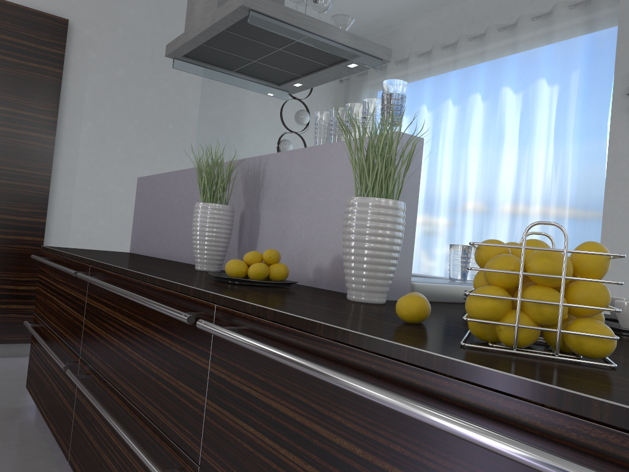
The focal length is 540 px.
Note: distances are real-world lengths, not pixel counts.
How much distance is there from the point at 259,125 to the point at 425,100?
1.82m

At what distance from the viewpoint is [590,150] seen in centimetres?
401

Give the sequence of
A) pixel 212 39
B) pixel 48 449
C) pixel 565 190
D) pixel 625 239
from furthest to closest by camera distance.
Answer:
pixel 565 190 → pixel 625 239 → pixel 212 39 → pixel 48 449

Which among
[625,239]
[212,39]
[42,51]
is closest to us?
[212,39]

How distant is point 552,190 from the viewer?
13.9ft

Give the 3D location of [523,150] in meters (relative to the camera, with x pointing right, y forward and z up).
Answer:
(1.72, 4.48, 0.70)

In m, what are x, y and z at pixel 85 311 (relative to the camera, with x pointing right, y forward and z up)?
(-0.86, 2.04, -0.28)

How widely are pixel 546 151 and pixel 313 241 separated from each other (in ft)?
10.7

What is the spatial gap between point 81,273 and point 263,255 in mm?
821

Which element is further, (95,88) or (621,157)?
(95,88)

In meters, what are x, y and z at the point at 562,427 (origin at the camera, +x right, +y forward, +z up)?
(0.24, 0.52, -0.18)

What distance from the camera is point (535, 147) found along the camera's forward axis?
4441 mm

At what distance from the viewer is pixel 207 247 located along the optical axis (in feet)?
6.41

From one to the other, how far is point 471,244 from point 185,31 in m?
2.69

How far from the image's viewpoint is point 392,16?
573cm

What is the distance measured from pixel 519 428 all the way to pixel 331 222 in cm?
112

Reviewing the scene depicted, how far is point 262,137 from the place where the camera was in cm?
606

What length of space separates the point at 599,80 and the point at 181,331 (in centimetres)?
388

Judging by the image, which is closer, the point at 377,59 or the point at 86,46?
the point at 377,59

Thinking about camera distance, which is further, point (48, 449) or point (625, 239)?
point (625, 239)

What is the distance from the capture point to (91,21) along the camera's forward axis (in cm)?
418

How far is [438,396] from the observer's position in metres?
0.64

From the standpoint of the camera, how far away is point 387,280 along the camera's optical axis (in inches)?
50.5
